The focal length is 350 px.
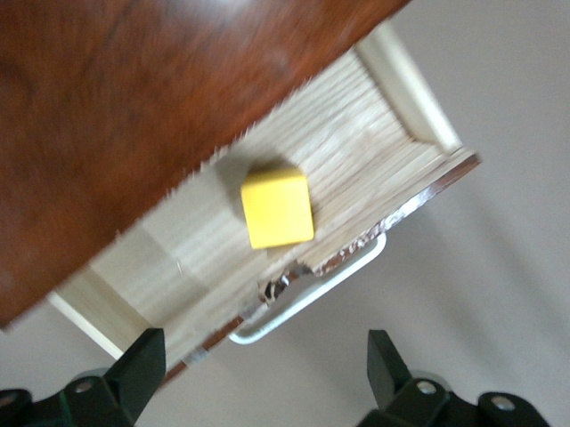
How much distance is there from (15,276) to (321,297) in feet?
1.106

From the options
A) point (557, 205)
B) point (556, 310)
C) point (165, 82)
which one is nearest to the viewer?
point (165, 82)

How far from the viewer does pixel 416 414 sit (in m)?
0.093

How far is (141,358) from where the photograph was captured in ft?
0.417

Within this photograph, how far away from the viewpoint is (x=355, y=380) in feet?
1.651

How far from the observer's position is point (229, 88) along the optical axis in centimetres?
19.7

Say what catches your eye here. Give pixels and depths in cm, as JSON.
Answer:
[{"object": "tray", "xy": [356, 143], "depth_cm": 29.7}, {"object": "block", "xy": [277, 209], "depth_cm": 25.7}, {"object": "handle", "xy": [312, 298], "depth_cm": 30.5}]

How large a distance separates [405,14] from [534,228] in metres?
0.316

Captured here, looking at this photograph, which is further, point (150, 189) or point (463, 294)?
point (463, 294)

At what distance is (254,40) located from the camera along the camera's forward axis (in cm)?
19.0

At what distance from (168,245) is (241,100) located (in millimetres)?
172

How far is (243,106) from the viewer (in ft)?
0.657

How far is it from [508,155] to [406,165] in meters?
0.240

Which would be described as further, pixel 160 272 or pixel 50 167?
pixel 160 272

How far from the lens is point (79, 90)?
194 mm

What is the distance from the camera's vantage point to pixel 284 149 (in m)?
0.297

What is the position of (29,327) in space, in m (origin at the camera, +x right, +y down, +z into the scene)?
(-0.341, 0.146, 0.452)

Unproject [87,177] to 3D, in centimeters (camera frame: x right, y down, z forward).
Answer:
(-12.2, -2.4, 20.9)
